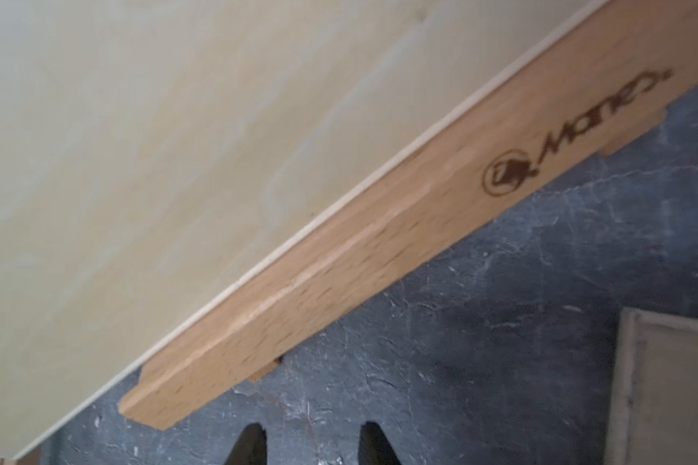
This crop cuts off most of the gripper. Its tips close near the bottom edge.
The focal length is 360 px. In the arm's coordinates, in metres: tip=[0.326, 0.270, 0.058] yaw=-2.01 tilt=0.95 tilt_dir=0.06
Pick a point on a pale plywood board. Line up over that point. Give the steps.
Pale plywood board: pixel (95, 117)
Where the gripper would land: (400, 431)
Error right in the picture ~ -0.018 m
Error up in the picture ~ 0.067 m
Picture right, in the arm's axes = (cos(yaw), sin(yaw)) = (cos(-2.01), sin(-2.01)) = (-0.425, -0.905)
Picture up, in the arm's axes = (-sin(yaw), cos(yaw)) = (0.905, -0.425)
Move = error right * picture right + error up * picture up = -0.018 * (-0.425, -0.905) + 0.067 * (0.905, -0.425) = (0.068, -0.012) m
New position = tip + move = (0.326, 0.270) + (0.068, -0.012) = (0.394, 0.258) m
Length of the move = sqrt(0.068**2 + (-0.012)**2) = 0.069 m
Lined up before moving (within 0.02 m)? 0.069 >= 0.02, so no
